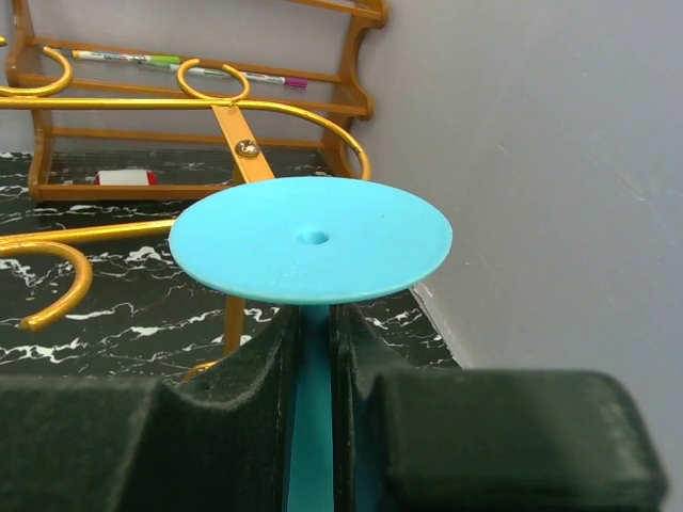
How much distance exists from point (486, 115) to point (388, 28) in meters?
0.26

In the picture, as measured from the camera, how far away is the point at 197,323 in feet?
1.62

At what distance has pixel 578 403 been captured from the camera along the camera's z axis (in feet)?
0.11

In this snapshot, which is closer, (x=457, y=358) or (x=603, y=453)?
(x=603, y=453)

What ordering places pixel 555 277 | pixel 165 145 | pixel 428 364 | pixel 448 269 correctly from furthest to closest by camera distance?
pixel 165 145
pixel 448 269
pixel 428 364
pixel 555 277

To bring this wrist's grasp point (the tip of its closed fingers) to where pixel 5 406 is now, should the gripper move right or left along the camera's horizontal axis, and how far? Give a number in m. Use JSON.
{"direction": "left", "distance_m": 0.017}

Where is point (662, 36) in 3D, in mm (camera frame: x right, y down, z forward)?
(254, -177, 331)

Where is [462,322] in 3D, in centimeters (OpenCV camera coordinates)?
(16.0, 8.3, 55.8)

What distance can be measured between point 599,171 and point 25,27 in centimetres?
70.5

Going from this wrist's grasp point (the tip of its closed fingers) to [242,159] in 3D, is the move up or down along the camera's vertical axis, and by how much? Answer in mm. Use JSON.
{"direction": "up", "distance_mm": 56}

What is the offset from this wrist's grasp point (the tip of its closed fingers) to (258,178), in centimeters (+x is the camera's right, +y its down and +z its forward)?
(-2.3, -4.7, 0.7)

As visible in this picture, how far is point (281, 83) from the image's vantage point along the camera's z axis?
70.3 centimetres

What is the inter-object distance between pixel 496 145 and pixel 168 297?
1.417 ft

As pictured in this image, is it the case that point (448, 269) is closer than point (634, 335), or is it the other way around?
point (634, 335)

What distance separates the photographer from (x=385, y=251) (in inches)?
4.27

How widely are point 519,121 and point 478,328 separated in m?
0.25

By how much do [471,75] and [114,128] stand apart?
571 mm

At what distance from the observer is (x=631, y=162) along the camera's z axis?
0.36 metres

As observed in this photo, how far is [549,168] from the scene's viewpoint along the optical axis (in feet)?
1.42

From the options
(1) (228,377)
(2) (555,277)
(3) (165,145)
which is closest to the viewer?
(1) (228,377)

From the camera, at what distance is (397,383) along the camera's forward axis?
40 mm

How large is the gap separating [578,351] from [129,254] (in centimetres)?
53.9

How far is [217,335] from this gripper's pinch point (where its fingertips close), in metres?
0.37

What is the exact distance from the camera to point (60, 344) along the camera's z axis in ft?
1.43

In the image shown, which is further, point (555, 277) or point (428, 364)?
point (428, 364)

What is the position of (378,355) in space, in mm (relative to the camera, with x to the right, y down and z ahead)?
(8, 21, 92)

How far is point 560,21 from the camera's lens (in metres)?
0.40
